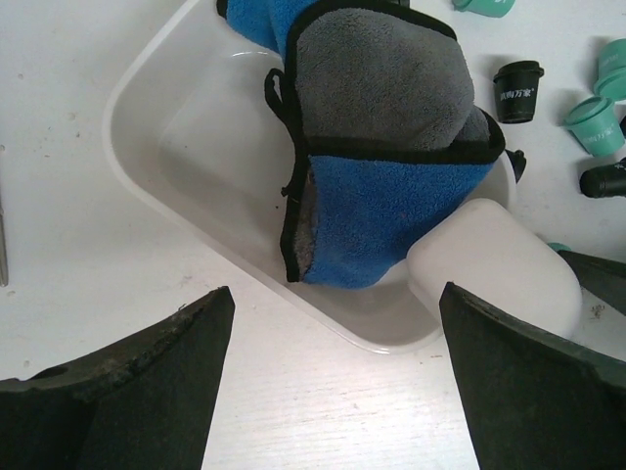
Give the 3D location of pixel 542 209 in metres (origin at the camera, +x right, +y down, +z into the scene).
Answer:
(0.195, -0.023, 0.323)

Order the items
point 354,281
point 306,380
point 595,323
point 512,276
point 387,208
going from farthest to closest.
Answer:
1. point 595,323
2. point 306,380
3. point 354,281
4. point 387,208
5. point 512,276

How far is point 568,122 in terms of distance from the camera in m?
0.319

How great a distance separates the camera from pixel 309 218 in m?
0.240

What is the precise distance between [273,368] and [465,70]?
24.2cm

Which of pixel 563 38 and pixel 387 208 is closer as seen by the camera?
pixel 387 208

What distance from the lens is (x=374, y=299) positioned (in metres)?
0.293

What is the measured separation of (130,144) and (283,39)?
11.7cm

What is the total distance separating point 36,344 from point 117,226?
0.096 metres

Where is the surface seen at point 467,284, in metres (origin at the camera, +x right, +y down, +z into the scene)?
(0.079, 0.025, 0.197)

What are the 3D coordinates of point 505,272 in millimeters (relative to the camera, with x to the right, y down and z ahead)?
(98, 19, 194)

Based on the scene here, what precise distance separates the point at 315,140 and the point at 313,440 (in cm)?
21.4

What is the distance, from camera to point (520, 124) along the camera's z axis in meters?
0.327

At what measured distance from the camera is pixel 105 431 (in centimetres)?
6.7

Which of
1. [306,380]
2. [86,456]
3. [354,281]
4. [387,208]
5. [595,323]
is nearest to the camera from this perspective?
[86,456]

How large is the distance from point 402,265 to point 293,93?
5.96 inches

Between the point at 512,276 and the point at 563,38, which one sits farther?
the point at 563,38

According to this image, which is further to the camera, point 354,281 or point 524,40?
point 524,40

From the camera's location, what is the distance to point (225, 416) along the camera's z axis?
273 mm

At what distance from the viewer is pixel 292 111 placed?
0.250 meters

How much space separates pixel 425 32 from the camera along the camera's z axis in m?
0.243

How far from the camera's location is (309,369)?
0.284 meters

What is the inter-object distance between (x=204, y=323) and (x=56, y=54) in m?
0.275
